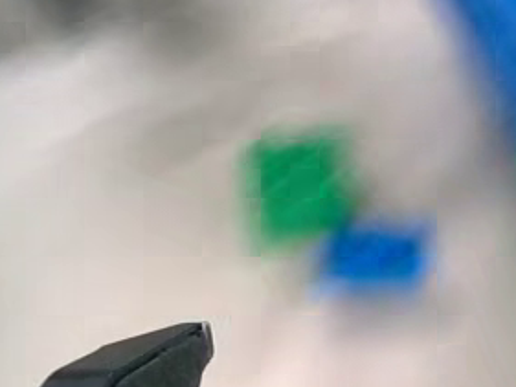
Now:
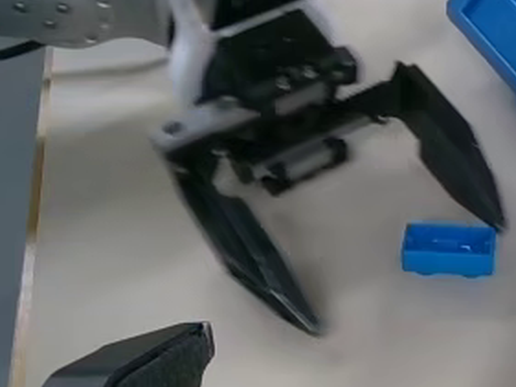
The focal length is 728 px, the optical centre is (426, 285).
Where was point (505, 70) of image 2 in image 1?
[472, 46]
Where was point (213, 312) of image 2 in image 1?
[98, 306]
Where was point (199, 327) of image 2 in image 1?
on the gripper
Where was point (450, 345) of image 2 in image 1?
[369, 372]
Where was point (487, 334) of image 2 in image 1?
[413, 362]
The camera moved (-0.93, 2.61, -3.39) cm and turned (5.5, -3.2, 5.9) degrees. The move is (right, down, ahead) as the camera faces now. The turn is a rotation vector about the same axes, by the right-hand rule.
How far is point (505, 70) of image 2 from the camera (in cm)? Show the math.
In image 1: (472, 46)
Lens distortion: small
Without the rotation = (472, 46) rotated by (-5.5, 3.2, -5.9) degrees = (490, 115)
Disparity in y = 115 - 70 = 45 px
Pixels from centre = 115 - 285 = -170 px
Depth = (focal length * move down - pixels from centre * move ahead) / disparity = (728 * 2.61 - (-170) * (-3.39)) / 45 = (1900.08 - 576.3) / 45 = 1323.78 / 45 = 29.4 cm
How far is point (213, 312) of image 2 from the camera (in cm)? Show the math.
In image 1: (98, 306)
Lens distortion: small
Without the rotation = (98, 306) rotated by (-5.5, 3.2, -5.9) degrees = (150, 406)
Disparity in y = 406 - 312 = 94 px
Pixels from centre = 406 - 285 = 121 px
Depth = (focal length * move down - pixels from centre * move ahead) / disparity = (728 * 2.61 - 121 * (-3.39)) / 94 = (1900.08 - (-410.19)) / 94 = 2310.27 / 94 = 24.6 cm
